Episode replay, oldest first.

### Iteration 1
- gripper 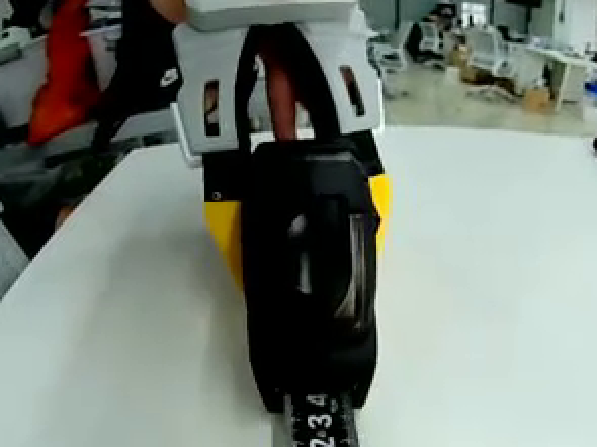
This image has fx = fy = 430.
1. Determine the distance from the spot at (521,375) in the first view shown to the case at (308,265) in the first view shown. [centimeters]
10.7

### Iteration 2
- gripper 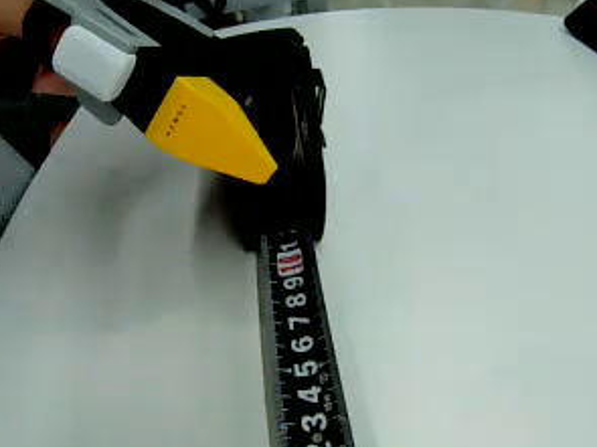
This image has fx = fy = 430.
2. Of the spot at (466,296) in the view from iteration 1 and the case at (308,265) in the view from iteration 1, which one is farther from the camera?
spot at (466,296) in the view from iteration 1

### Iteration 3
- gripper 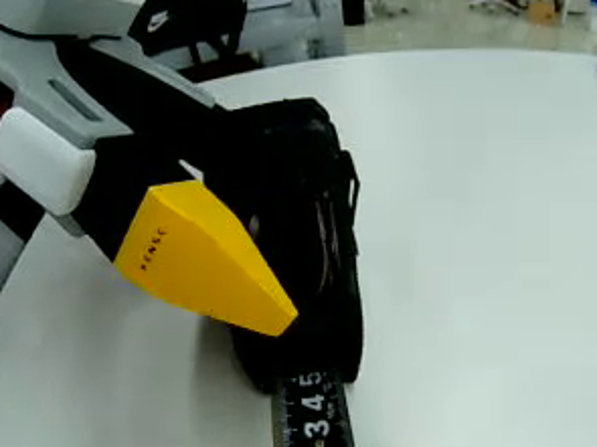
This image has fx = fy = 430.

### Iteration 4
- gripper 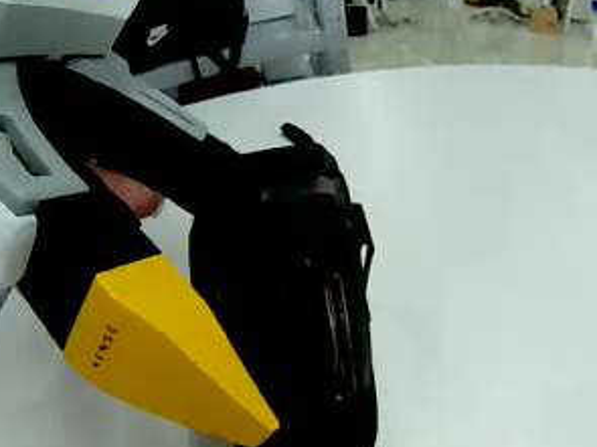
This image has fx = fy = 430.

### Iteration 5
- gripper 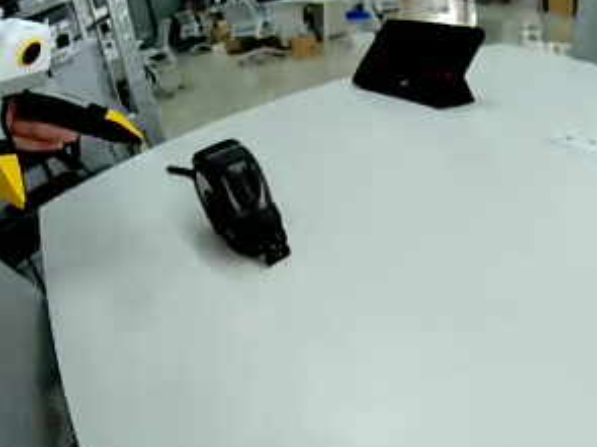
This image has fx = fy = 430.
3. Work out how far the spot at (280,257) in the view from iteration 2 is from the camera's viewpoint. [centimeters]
17.5
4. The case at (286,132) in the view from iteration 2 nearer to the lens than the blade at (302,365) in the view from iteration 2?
No.
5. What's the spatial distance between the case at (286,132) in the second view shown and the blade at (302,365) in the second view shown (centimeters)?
9.3
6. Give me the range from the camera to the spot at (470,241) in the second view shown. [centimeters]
19.1
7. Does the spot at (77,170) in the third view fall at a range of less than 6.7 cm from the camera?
No.
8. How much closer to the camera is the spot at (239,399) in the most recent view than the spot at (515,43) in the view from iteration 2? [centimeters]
14.1
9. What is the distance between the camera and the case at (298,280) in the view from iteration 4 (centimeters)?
10.8
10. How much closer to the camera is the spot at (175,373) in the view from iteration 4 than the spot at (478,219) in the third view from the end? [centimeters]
13.0
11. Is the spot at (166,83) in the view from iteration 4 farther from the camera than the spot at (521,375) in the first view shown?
Yes.
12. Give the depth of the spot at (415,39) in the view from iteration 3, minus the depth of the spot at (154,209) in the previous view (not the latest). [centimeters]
267.1
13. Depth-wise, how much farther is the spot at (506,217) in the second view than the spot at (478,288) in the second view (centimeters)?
2.8
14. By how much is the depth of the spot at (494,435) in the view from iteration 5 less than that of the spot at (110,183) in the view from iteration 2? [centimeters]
8.2
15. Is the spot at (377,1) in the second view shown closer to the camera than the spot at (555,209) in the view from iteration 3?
No.
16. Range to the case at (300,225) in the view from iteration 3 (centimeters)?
13.4
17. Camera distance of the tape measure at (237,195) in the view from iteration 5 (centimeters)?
33.5
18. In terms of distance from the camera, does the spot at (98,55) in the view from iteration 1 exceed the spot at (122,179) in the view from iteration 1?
Yes.
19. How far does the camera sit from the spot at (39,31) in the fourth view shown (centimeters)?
9.9
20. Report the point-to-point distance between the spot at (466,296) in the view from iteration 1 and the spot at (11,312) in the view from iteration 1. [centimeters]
26.3
